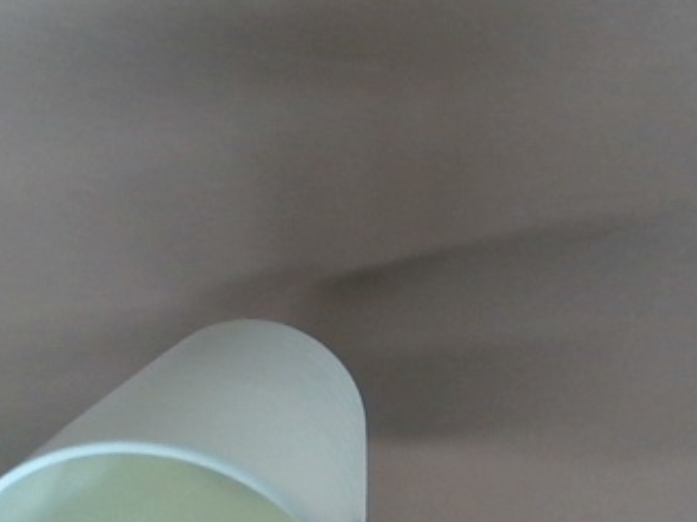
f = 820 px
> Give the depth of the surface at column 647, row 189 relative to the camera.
0.203 metres
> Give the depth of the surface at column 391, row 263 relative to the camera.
0.223 metres
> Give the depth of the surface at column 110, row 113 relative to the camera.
0.221 metres
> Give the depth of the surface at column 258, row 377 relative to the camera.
0.172 metres
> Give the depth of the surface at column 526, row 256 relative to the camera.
0.215 metres
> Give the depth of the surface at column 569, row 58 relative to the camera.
0.195 metres
